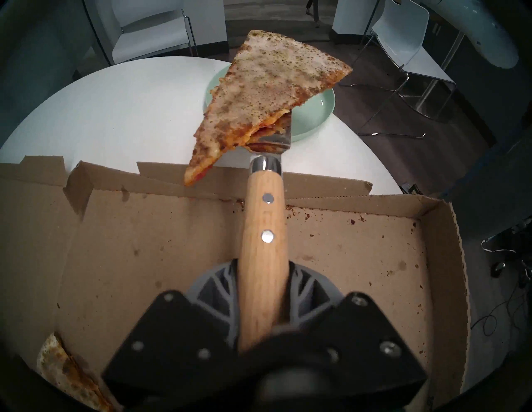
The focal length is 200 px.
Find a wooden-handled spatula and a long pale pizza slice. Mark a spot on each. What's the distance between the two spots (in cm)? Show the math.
Wooden-handled spatula: pixel (264, 230), depth ≈ 11.0 cm
Long pale pizza slice: pixel (258, 89), depth ≈ 15.4 cm
Difference across the image ≈ 10.5 cm
Depth difference = 15.4 - 11.0 = 4.4 cm
Straight-line distance = √(difference across the image² + depth difference²) = √(10.5² + 4.4²) = 11.4 cm
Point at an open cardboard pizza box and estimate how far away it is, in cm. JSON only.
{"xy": [360, 252], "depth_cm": 20.3}
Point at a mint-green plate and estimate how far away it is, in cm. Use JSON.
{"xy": [317, 109], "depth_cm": 28.3}
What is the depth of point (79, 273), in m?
0.185
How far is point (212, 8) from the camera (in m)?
1.278
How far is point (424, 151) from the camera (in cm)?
125.5
